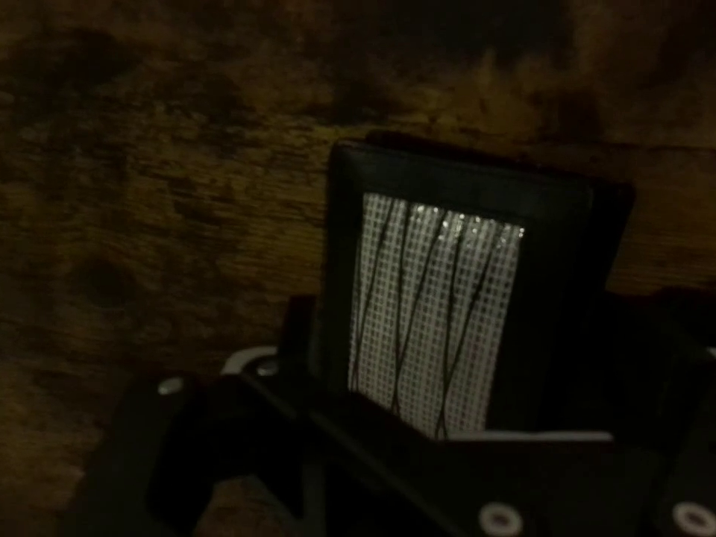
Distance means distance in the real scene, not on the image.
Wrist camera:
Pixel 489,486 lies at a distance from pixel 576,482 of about 0.7 inches.
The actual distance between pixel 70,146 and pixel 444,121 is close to 5.9 inches.
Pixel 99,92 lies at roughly 8.3 inches from the camera.
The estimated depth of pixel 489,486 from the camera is 3.0 inches.
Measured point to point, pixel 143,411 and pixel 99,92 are 6.2 inches apart.
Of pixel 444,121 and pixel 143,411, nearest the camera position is pixel 143,411.
